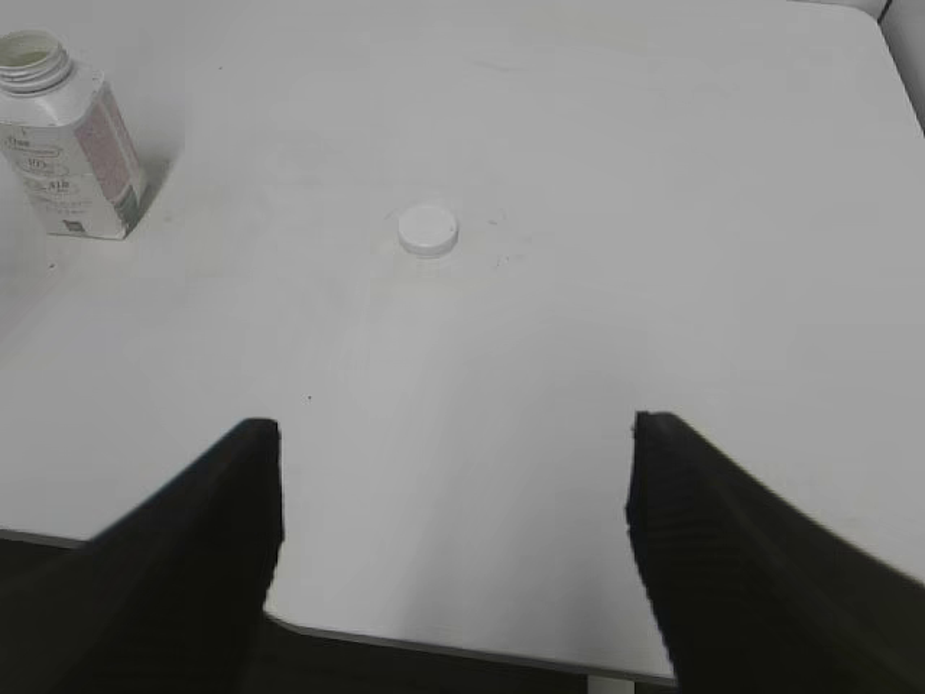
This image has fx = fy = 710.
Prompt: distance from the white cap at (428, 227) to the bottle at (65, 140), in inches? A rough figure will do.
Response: Straight line: 8 inches.

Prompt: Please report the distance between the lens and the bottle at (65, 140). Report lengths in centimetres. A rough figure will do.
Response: It's about 40 centimetres away.

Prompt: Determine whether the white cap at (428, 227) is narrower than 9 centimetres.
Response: yep

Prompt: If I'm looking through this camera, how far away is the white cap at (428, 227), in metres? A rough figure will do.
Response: 0.47 metres or so.

